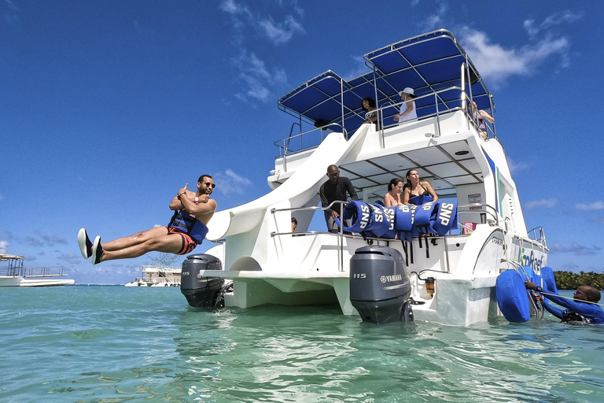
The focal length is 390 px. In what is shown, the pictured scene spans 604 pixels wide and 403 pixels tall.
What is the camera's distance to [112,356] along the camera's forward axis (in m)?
3.85

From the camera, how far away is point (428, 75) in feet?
36.9

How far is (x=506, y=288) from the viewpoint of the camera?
20.9 ft

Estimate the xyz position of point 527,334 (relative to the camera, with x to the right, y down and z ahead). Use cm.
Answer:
(313, 184, 541)

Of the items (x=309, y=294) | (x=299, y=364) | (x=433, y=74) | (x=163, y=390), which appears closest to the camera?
(x=163, y=390)

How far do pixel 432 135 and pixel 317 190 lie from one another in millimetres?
2788

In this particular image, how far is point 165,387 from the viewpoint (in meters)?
2.84

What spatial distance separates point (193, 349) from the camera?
4.23 meters

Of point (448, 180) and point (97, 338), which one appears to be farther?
point (448, 180)

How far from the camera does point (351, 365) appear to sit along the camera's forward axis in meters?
3.43

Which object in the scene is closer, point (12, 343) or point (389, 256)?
point (12, 343)

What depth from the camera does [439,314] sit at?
599 centimetres

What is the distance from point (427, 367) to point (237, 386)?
65.0 inches

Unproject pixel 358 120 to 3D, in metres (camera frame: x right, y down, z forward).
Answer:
(2.03, -2.93, 14.03)

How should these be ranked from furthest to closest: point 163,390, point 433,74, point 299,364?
point 433,74
point 299,364
point 163,390

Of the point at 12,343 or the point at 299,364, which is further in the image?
the point at 12,343

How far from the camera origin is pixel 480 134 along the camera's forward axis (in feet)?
32.4

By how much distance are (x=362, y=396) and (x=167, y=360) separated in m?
2.00

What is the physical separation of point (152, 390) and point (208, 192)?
2.95 m

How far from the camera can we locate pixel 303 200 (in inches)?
336

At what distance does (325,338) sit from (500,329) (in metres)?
2.78

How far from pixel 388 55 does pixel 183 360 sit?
867 centimetres

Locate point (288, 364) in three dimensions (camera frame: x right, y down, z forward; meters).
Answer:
(-0.12, 1.47, 3.51)
